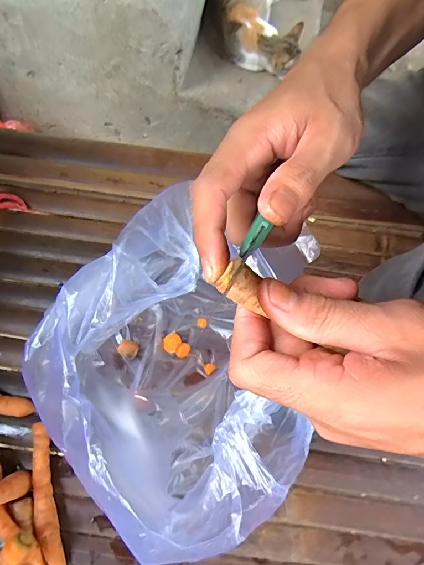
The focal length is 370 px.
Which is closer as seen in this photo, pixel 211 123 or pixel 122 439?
pixel 122 439

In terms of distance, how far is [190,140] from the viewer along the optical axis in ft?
3.29

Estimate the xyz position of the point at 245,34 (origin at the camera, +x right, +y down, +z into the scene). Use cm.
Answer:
(7.9, -59.9, 88.7)

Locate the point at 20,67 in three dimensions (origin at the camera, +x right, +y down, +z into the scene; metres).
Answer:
(-0.470, -0.529, 0.877)

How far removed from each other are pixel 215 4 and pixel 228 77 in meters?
0.23

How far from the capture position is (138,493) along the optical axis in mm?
283

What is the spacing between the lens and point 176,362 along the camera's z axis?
368 mm

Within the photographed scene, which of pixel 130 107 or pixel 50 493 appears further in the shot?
pixel 130 107

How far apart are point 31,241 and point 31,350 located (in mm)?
170

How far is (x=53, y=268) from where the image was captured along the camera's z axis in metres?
0.40

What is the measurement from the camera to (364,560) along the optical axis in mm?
317

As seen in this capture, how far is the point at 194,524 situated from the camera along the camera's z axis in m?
0.21

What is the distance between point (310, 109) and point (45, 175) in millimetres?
356

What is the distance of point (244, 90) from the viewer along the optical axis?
2.970ft

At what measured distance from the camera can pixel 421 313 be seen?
5.89 inches

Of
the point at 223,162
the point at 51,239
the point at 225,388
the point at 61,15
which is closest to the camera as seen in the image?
the point at 223,162

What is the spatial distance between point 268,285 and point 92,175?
36.0cm

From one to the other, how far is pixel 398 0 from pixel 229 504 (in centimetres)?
32.1

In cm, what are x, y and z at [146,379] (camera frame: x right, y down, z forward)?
(-6.2, 9.2, 35.2)

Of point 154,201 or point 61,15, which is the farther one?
point 61,15

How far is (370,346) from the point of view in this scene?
0.494 feet

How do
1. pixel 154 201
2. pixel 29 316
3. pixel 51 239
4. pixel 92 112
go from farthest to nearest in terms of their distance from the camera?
pixel 92 112 > pixel 51 239 > pixel 29 316 > pixel 154 201

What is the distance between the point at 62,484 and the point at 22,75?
3.184ft
